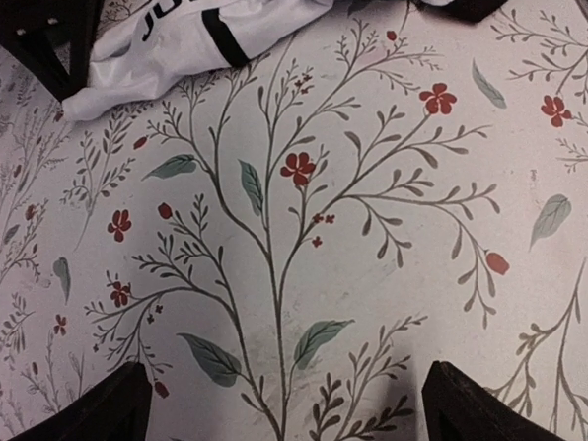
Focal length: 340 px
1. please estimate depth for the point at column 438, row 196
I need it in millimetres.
126
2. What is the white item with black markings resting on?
It is lying on the patterned, light-coloured surface.
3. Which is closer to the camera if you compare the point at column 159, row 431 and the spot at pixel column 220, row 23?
point at column 159, row 431
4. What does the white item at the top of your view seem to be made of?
It seems to be made of a soft, flexible material, such as fabric or thin plastic.
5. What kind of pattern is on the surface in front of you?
It has a floral pattern of branching stems with leaves and small red flowers.
